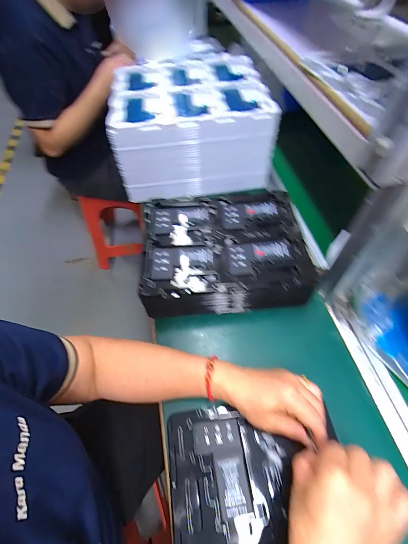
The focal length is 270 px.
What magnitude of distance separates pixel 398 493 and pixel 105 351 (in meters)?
0.358

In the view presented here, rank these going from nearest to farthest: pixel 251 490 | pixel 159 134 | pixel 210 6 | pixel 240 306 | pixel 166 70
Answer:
pixel 251 490, pixel 240 306, pixel 159 134, pixel 166 70, pixel 210 6

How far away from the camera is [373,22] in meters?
0.573

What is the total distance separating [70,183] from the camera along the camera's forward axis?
0.989m

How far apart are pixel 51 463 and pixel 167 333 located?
25.7 cm

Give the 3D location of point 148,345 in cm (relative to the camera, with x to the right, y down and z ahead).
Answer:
(-8.0, 10.7, 39.0)

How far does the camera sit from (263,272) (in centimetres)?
42.3

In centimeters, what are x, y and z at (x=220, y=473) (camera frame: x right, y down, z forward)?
(2.1, 25.3, 33.8)

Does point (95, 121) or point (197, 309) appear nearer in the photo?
point (197, 309)

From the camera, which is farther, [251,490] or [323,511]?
[251,490]

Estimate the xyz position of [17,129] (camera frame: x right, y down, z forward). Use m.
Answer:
(-1.557, -1.191, 2.242)

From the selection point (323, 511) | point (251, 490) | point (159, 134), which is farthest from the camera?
point (159, 134)

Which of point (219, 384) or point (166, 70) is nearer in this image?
point (219, 384)

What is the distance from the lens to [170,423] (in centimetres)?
36.9

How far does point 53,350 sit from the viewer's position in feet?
1.033

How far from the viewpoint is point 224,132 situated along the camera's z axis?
51.6 cm

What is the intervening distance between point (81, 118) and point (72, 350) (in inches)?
26.12

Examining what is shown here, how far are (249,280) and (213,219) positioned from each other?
5.76 inches

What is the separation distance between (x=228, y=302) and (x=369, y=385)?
24.4cm

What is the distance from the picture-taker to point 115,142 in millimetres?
507

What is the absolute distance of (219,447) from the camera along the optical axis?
0.352m

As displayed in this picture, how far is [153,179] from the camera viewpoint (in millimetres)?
585

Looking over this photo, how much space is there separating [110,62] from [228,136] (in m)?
0.417
